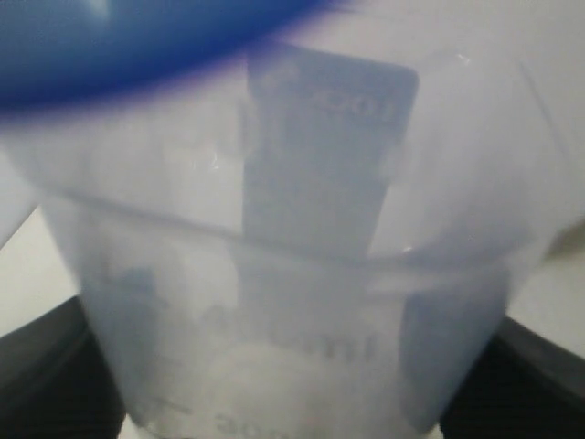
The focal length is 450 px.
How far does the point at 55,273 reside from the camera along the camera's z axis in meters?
0.349

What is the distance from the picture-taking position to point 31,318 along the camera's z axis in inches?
12.34

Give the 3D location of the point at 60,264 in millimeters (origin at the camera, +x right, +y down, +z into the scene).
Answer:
(-181, 52, 358)

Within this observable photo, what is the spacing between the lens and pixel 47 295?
1.074 ft

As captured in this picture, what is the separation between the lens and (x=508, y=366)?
7.8 cm

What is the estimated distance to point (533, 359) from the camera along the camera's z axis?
75mm

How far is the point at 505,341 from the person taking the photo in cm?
8.1

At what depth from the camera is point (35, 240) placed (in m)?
0.425

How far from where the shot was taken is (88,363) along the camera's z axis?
82 mm

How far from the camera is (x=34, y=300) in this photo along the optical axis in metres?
0.332
